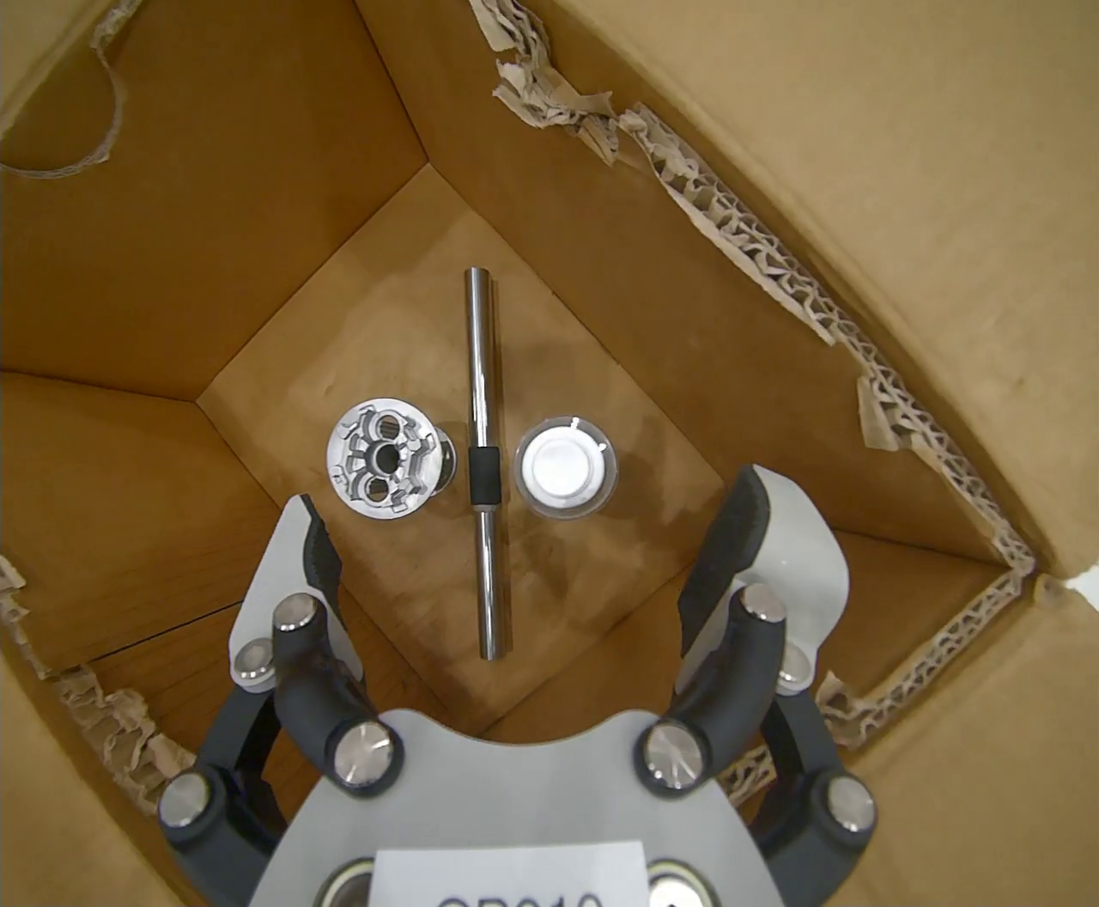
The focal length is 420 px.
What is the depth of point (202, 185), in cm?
17.6
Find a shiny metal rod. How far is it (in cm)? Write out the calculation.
Pixel: (486, 496)
Opposite edges: (474, 267), (495, 659)
Size in pixels = √((495 − 474)² + (659 − 267)²) = 393 px
Real size ≈ 23.1 cm
Distance from the camera = focal length × real size ÷ size in pixels = 420 × 23.1 ÷ 393 = 24.7 cm
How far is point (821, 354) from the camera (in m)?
0.102
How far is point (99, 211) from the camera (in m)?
0.153
